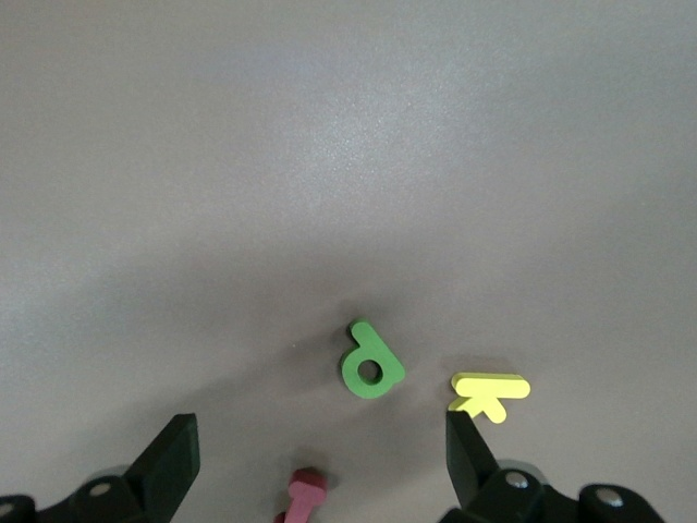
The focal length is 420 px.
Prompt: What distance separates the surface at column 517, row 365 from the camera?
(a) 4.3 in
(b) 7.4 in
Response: b

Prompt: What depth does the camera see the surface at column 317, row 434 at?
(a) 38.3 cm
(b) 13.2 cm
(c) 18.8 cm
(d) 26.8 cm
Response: c

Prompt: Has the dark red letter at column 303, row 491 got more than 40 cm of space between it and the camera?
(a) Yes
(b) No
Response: b

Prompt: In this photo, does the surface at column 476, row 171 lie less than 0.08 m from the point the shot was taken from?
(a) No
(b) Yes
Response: a

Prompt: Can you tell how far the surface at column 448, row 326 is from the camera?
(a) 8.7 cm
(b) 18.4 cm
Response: b

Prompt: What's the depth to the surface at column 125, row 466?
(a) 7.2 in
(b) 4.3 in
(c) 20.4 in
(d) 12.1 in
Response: a

